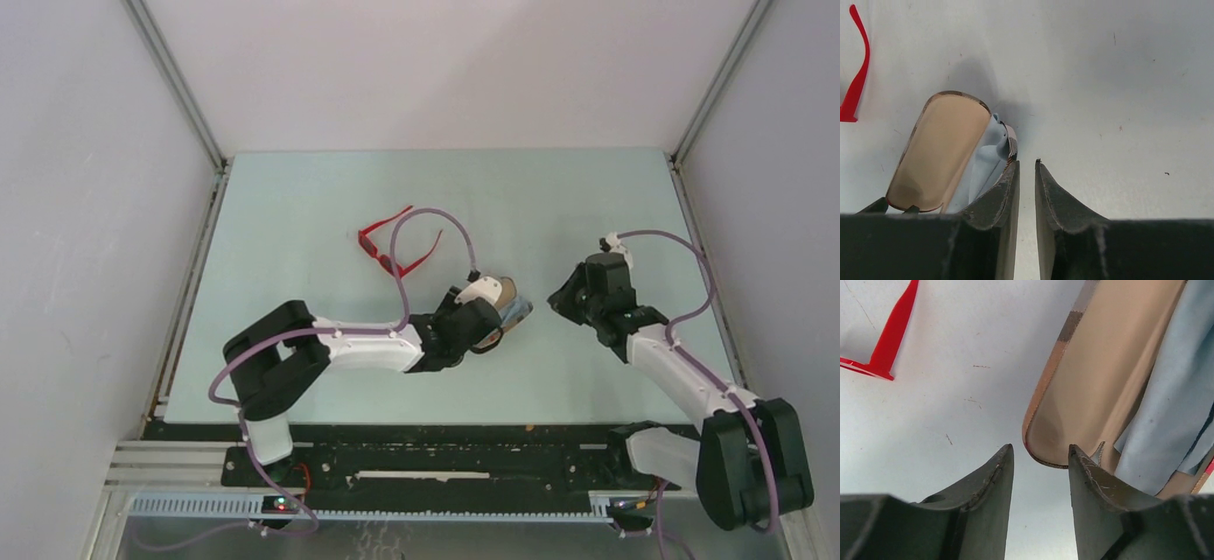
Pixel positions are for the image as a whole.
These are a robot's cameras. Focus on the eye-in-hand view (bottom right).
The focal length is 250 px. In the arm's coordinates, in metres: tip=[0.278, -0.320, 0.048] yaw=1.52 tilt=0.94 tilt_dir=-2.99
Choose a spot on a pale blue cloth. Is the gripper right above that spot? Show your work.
Pale blue cloth: pixel (1198, 378)
Where the gripper would land: (1041, 450)
Offset right in the picture ≈ 0.091 m
Offset up in the picture ≈ 0.043 m
Picture right, in the arm's axes = (cos(yaw), sin(yaw)) = (cos(1.52), sin(1.52)) = (0.051, 0.999)
Picture up, in the arm's axes = (-sin(yaw), cos(yaw)) = (-0.999, 0.051)
Move = offset right × picture right + offset up × picture up = 0.091 × (0.051, 0.999) + 0.043 × (-0.999, 0.051) = (-0.038, 0.093) m
Target = tip + move = (0.278, -0.320) + (-0.038, 0.093) = (0.240, -0.227) m
Length of the move = √((-0.038)² + 0.093²) = 0.100 m
Lined up (within 0.02 m)? 0.100 ≥ 0.02, so no
